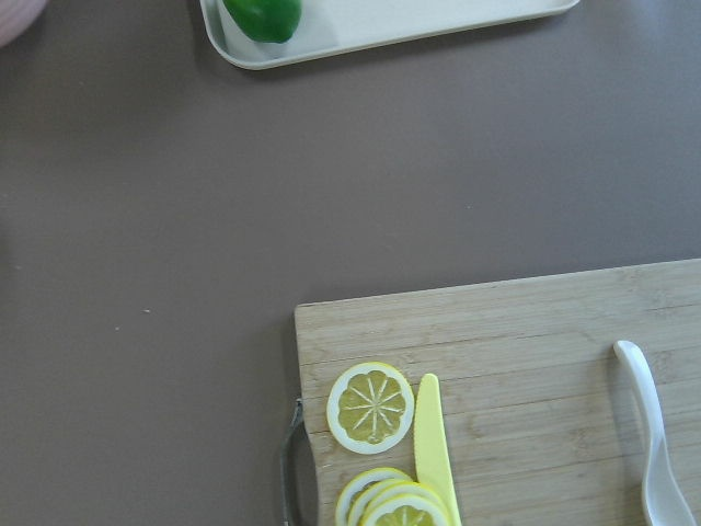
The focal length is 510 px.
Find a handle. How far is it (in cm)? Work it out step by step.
Pixel: (629, 353)
Endpoints: (625, 341), (660, 442)
Size in the image = sqrt((660 - 625)^2 + (442 - 341)^2) = 107 px
Actual size: about 7.0 cm
Depth = focal length * actual size / size in the image = 510 * 7.0 / 107 = 33.4 cm
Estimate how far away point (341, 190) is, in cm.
37.6
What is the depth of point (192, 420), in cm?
34.1
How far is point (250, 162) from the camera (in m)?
0.372
